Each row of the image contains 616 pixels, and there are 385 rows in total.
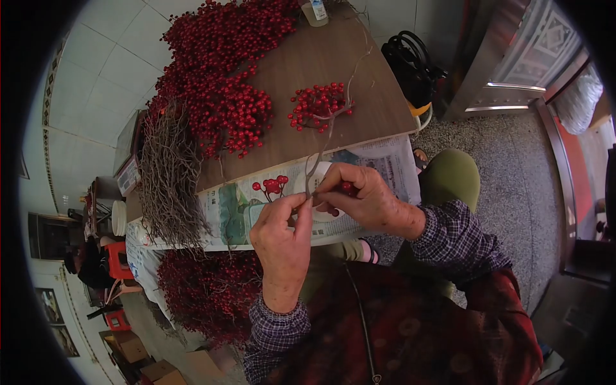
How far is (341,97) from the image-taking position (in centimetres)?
35.9

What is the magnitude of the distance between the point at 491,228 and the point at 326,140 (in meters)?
0.879

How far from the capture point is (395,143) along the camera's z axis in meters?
0.354

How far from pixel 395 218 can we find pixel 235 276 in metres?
0.552

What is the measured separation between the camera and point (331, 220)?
37.1 cm

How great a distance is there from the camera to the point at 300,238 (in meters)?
0.229

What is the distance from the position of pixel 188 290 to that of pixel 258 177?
0.700 meters

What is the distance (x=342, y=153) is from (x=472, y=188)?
271 mm

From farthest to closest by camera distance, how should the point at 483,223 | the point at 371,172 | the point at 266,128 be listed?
the point at 483,223 → the point at 266,128 → the point at 371,172

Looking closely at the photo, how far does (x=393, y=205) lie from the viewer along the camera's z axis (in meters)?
0.237

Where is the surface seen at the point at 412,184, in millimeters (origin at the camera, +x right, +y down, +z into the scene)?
(167, -18, 338)

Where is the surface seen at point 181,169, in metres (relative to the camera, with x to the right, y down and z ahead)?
(-0.383, -0.068, 0.434)

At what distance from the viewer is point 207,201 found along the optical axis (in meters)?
0.459

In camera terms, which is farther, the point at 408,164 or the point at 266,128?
the point at 266,128

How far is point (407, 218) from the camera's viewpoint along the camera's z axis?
9.62 inches

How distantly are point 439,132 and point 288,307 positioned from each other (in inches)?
36.34

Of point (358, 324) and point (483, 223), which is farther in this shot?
point (483, 223)

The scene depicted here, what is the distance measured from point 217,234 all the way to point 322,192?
341 millimetres

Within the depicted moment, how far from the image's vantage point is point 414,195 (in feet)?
1.100

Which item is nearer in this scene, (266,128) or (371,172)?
(371,172)

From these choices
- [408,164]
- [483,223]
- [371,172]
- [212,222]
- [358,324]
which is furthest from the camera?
[483,223]

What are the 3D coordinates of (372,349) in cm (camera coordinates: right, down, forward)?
(7.1, 21.5, 20.5)

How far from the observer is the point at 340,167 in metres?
0.233
